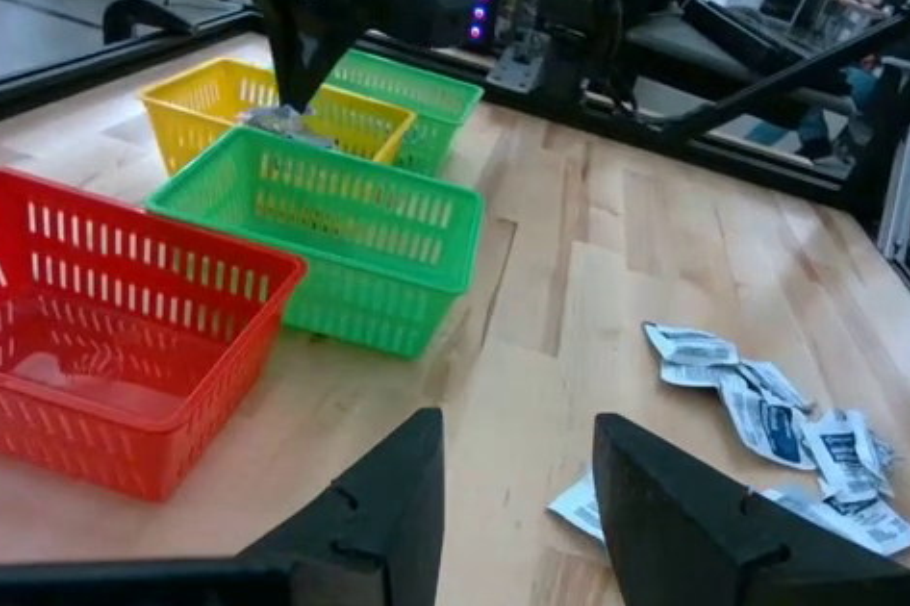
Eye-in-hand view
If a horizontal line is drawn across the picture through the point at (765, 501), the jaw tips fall above it.
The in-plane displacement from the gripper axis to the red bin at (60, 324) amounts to 209 mm to the left and 44 mm down.
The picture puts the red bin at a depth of 299 mm.
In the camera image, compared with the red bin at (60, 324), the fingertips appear lower.
